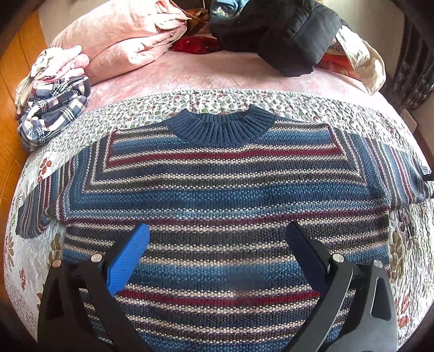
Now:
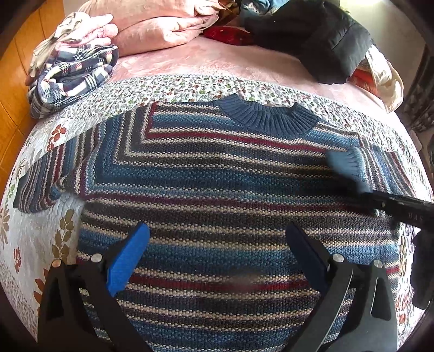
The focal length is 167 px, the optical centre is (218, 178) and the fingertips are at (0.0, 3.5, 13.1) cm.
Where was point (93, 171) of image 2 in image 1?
[68, 201]
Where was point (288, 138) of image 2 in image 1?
[235, 146]
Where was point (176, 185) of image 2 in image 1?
[127, 208]
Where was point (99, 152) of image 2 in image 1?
[72, 183]
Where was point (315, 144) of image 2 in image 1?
[269, 147]
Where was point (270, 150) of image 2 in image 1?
[213, 163]
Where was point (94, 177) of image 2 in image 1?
[69, 205]
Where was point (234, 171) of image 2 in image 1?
[174, 190]
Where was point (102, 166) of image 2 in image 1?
[74, 196]
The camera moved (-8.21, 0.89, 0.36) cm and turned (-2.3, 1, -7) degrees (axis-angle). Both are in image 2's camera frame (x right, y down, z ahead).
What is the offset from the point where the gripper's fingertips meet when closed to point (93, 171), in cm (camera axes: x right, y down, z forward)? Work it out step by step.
In image 1: (68, 201)
Lens distortion: too large to triangulate
Depth by eye ≈ 18.8 cm
Right of the camera ≈ -17.7 cm
Down from the camera ≈ -0.9 cm
Offset = (right, down, depth) - fingertips = (-17.7, -0.9, 18.8) - (0.0, 3.5, 13.1) = (-17.7, -4.4, 5.7) cm
Between the fingers? no
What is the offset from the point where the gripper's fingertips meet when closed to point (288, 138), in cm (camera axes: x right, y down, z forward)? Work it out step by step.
In image 1: (235, 146)
Lens distortion: too large to triangulate
Depth by eye ≈ 24.2 cm
Right of the camera ≈ 11.1 cm
Down from the camera ≈ -6.3 cm
Offset = (right, down, depth) - fingertips = (11.1, -6.3, 24.2) - (0.0, 3.5, 13.1) = (11.1, -9.8, 11.1) cm
Between the fingers? no
